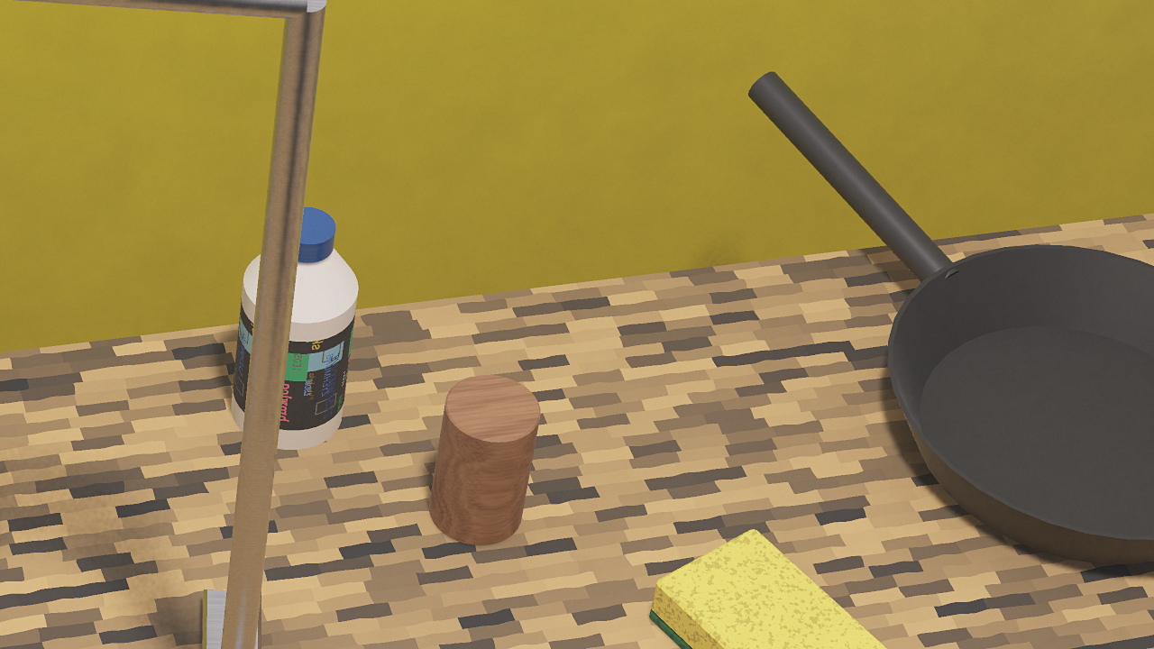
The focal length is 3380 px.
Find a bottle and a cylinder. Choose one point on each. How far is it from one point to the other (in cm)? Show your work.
Bottle: pixel (308, 338), depth ≈ 179.2 cm
Cylinder: pixel (484, 459), depth ≈ 176.9 cm
Gap across the image ≈ 11.3 cm
Depth gap = 179.2 - 176.9 = 2.3 cm
Total distance = √(gap across the image² + depth gap²) = √(11.3² + 2.3²) = 11.5 cm
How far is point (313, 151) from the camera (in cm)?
218.5
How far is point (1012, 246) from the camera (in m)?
1.991
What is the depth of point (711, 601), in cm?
176.7
